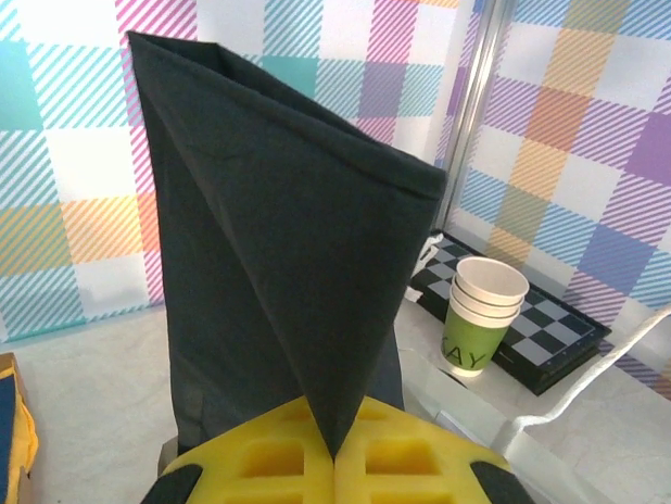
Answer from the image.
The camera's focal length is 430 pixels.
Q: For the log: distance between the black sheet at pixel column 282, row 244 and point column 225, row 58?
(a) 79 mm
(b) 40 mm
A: (b)
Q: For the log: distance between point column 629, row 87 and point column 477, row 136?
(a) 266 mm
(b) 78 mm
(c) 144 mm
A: (a)
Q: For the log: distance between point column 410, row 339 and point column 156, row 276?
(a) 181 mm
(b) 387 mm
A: (b)
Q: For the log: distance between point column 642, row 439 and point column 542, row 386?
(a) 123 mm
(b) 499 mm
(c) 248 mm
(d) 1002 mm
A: (a)
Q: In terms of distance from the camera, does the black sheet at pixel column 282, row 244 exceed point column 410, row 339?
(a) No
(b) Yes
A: (a)
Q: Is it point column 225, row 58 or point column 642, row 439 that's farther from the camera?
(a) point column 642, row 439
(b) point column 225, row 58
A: (a)
